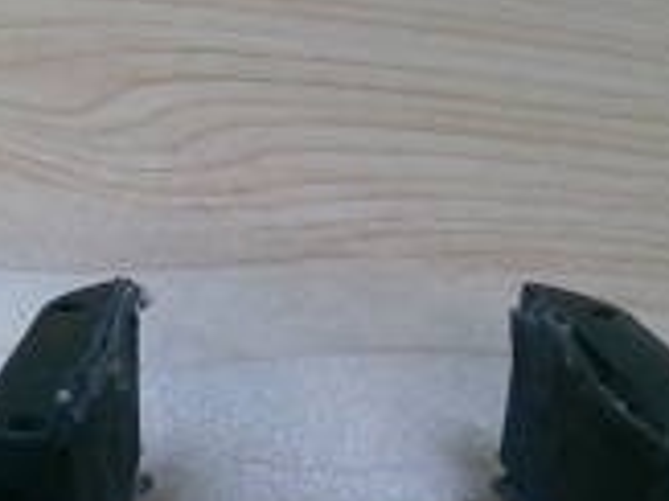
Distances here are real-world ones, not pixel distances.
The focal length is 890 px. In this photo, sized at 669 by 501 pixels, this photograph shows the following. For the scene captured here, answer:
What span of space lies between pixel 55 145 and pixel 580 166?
0.269 feet

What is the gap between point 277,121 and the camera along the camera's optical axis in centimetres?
14.5

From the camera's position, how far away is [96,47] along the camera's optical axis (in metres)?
0.153

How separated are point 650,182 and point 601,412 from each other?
0.228ft

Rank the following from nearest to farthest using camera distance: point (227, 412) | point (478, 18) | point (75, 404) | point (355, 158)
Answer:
1. point (75, 404)
2. point (227, 412)
3. point (355, 158)
4. point (478, 18)

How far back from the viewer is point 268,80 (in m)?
0.150

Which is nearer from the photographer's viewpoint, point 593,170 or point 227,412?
point 227,412

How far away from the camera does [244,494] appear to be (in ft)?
0.354

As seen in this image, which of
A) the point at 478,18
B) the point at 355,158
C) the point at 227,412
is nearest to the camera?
the point at 227,412

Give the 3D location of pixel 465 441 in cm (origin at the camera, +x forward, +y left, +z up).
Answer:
(11.4, -1.7, -2.4)

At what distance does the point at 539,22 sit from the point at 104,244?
0.085 meters

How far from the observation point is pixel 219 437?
0.112 metres

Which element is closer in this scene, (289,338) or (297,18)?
(289,338)

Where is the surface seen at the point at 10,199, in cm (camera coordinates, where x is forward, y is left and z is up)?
(13.3, 5.0, 0.8)

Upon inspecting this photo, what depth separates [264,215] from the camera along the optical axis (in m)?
0.133

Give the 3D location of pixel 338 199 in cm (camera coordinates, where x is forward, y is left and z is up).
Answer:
(13.6, 0.0, 0.8)

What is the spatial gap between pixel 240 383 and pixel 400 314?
0.97 inches

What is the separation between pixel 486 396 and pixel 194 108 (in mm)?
66

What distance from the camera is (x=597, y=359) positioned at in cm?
8.4

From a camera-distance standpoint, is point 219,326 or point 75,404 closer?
point 75,404

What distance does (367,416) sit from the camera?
4.53 inches

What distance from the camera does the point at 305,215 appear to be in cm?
13.4

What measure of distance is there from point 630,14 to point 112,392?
120 millimetres
